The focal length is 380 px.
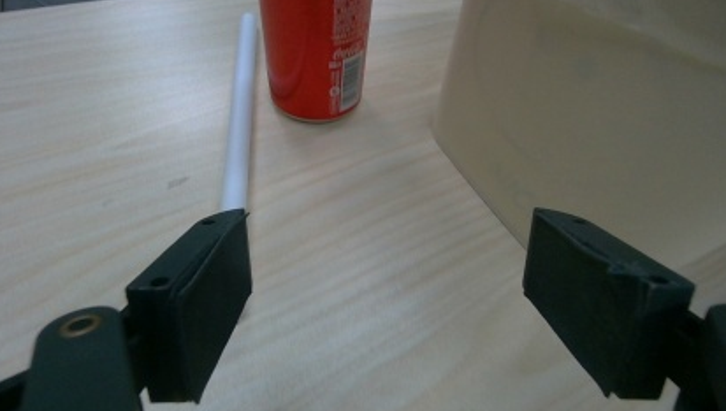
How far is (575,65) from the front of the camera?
13.0 cm

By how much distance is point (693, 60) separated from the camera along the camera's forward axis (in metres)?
0.100

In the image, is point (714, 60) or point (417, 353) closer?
point (714, 60)

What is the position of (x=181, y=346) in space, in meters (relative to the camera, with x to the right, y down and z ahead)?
(-0.032, 0.025, 0.066)

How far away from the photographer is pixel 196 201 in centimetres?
18.6

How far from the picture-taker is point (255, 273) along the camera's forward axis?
0.167 m

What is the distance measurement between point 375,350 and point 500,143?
0.108 m

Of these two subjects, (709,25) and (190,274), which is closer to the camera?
(190,274)

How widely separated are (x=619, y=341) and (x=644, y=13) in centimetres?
9.0

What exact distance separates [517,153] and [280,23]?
0.127 metres

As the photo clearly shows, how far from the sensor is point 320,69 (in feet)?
0.642

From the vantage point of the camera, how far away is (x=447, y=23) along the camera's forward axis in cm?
31.5

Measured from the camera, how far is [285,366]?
14.5 centimetres

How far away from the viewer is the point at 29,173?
0.186 metres

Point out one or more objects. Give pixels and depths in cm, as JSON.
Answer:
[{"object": "white straw", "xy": [238, 134], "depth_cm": 21.0}, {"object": "red can", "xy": [317, 51], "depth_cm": 18.8}]

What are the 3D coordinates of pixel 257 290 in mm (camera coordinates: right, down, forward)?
(-45, 36, 162)

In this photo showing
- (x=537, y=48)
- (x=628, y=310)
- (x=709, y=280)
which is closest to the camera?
(x=628, y=310)

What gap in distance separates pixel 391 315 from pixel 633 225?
97 millimetres
